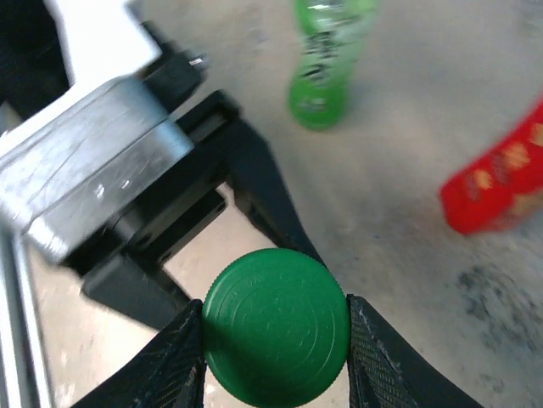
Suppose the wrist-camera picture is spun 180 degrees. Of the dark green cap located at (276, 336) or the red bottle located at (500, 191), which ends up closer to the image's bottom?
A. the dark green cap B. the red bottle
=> B
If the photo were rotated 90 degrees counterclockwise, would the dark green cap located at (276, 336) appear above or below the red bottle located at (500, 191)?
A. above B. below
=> B
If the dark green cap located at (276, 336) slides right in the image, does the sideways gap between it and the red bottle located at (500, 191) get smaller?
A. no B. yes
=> B
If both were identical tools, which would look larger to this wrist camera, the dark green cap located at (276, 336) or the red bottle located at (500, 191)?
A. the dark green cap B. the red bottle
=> A
